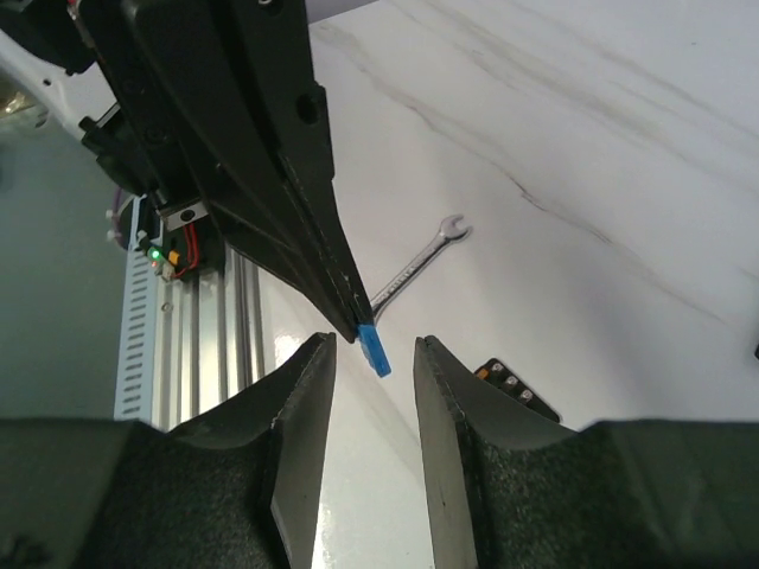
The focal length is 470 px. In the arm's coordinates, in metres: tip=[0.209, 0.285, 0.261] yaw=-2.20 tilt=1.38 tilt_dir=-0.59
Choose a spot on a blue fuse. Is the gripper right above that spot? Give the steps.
Blue fuse: at (370, 340)
Where the gripper would land: (378, 365)
Gap right in the image ~ -0.002 m
Gap up in the image ~ 0.008 m
Image right, in the arm's axes = (cos(yaw), sin(yaw)) = (cos(-2.20), sin(-2.20)) = (-0.589, -0.808)
Image up, in the arm's axes = (-sin(yaw), cos(yaw)) = (0.808, -0.589)
Move = gap right * image right + gap up * image up = -0.002 * (-0.589, -0.808) + 0.008 * (0.808, -0.589) = (0.008, -0.003) m
Target = tip + move = (0.209, 0.285) + (0.008, -0.003) = (0.217, 0.282) m
Distance to move = sqrt(0.008**2 + (-0.003)**2) = 0.009 m
Lined up (within 0.02 m)? 0.009 < 0.02, so yes
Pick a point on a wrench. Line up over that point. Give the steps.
Wrench: at (448, 234)
Where the gripper would land: (378, 365)
Gap right in the image ~ 0.022 m
Gap up in the image ~ 0.201 m
Image right, in the arm's axes = (cos(yaw), sin(yaw)) = (cos(-2.20), sin(-2.20)) = (-0.589, -0.808)
Image up, in the arm's axes = (-sin(yaw), cos(yaw)) = (0.808, -0.589)
Move = gap right * image right + gap up * image up = 0.022 * (-0.589, -0.808) + 0.201 * (0.808, -0.589) = (0.149, -0.136) m
Target = tip + move = (0.209, 0.285) + (0.149, -0.136) = (0.358, 0.149) m
Distance to move = sqrt(0.149**2 + (-0.136)**2) = 0.202 m
Lined up before moving (within 0.02 m)? 0.202 >= 0.02, so no
